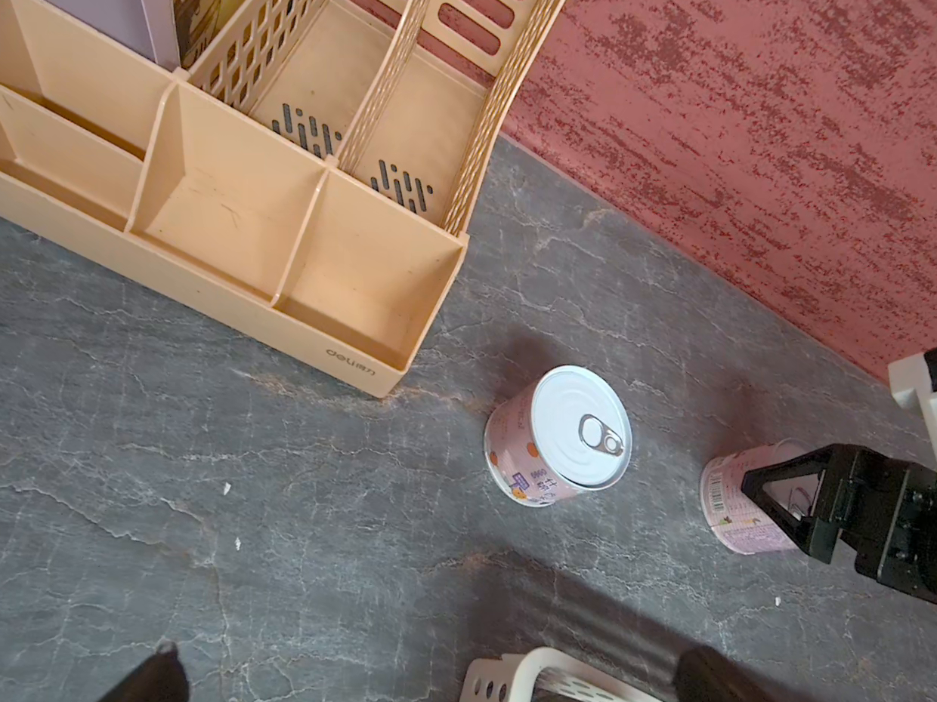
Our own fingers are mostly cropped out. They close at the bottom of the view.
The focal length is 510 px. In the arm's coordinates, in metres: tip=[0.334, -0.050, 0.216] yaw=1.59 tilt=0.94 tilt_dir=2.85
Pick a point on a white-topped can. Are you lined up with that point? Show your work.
White-topped can: at (561, 434)
Going straight down, the gripper lands at: (281, 638)
Offset right in the image ≈ 0.147 m
Offset up in the image ≈ 0.105 m
Image right, in the arm's axes = (cos(yaw), sin(yaw)) = (cos(1.59), sin(1.59)) = (-0.019, 1.000)
Image up, in the arm's axes = (-sin(yaw), cos(yaw)) = (-1.000, -0.019)
Move = offset right * image right + offset up * image up = 0.147 * (-0.019, 1.000) + 0.105 * (-1.000, -0.019) = (-0.108, 0.145) m
Goal = tip + move = (0.334, -0.050) + (-0.108, 0.145) = (0.226, 0.095) m
Length of the move = sqrt((-0.108)^2 + 0.145^2) = 0.181 m
Lined up (within 0.02 m)? 0.181 >= 0.02, so no
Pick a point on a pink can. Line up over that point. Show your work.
Pink can: at (732, 500)
Going straight down, the gripper lands at: (281, 638)
Offset right in the image ≈ 0.328 m
Offset up in the image ≈ 0.086 m
Image right, in the arm's axes = (cos(yaw), sin(yaw)) = (cos(1.59), sin(1.59)) = (-0.019, 1.000)
Image up, in the arm's axes = (-sin(yaw), cos(yaw)) = (-1.000, -0.019)
Move = offset right * image right + offset up * image up = 0.328 * (-0.019, 1.000) + 0.086 * (-1.000, -0.019) = (-0.092, 0.326) m
Goal = tip + move = (0.334, -0.050) + (-0.092, 0.326) = (0.242, 0.276) m
Length of the move = sqrt((-0.092)^2 + 0.326^2) = 0.339 m
Lined up before moving (within 0.02 m)? 0.339 >= 0.02, so no
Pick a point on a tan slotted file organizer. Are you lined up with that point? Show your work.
Tan slotted file organizer: at (261, 197)
Going straight down, the gripper lands at: (281, 638)
Offset right in the image ≈ -0.042 m
Offset up in the image ≈ 0.219 m
Image right, in the arm's axes = (cos(yaw), sin(yaw)) = (cos(1.59), sin(1.59)) = (-0.019, 1.000)
Image up, in the arm's axes = (-sin(yaw), cos(yaw)) = (-1.000, -0.019)
Move = offset right * image right + offset up * image up = -0.042 * (-0.019, 1.000) + 0.219 * (-1.000, -0.019) = (-0.218, -0.046) m
Goal = tip + move = (0.334, -0.050) + (-0.218, -0.046) = (0.116, -0.096) m
Length of the move = sqrt((-0.218)^2 + (-0.046)^2) = 0.223 m
Lined up (within 0.02 m)? 0.223 >= 0.02, so no
